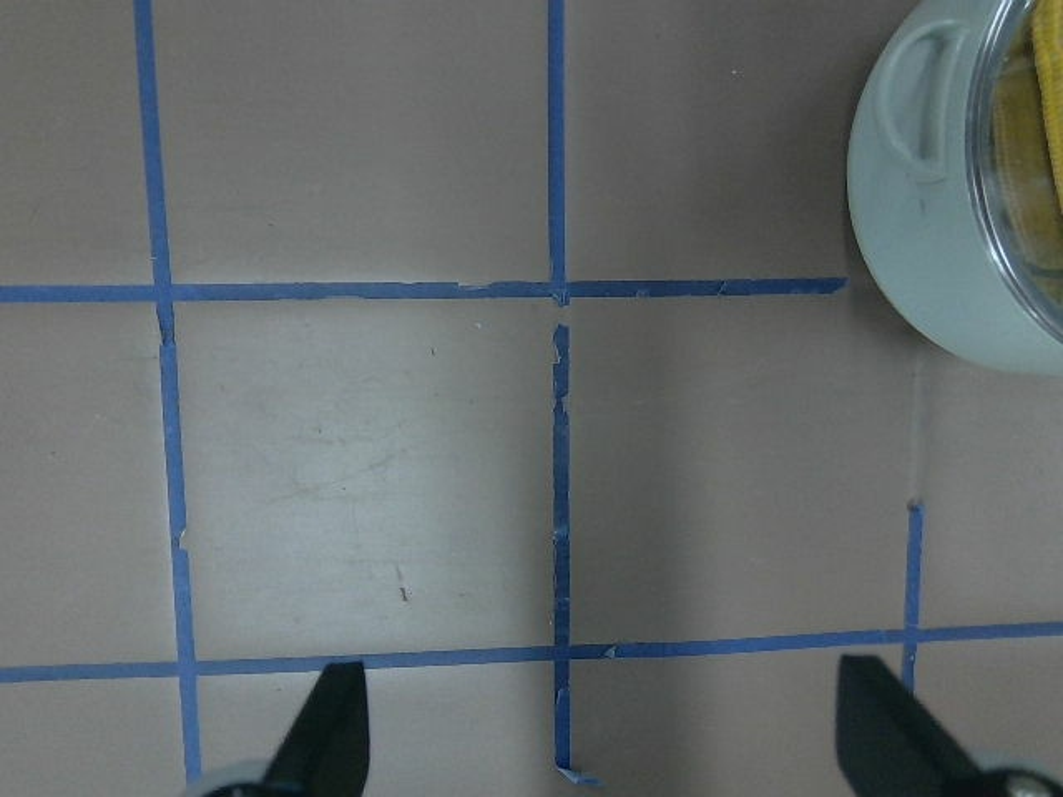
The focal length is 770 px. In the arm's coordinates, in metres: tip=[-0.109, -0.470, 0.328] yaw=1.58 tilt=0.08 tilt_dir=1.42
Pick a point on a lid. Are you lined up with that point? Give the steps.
Lid: at (1017, 92)
Going straight down, the gripper lands at: (517, 431)
Gap right in the image ≈ 0.283 m
Gap up in the image ≈ 0.195 m
Image right, in the arm's axes = (cos(yaw), sin(yaw)) = (cos(1.58), sin(1.58)) = (-0.009, 1.000)
Image up, in the arm's axes = (-sin(yaw), cos(yaw)) = (-1.000, -0.009)
Move = gap right × image right + gap up × image up = 0.283 × (-0.009, 1.000) + 0.195 × (-1.000, -0.009) = (-0.198, 0.281) m
New position = tip + move = (-0.109, -0.470) + (-0.198, 0.281) = (-0.307, -0.189) m
Length of the move = √((-0.198)² + 0.281²) = 0.344 m
Lined up (within 0.02 m)? 0.344 ≥ 0.02, so no
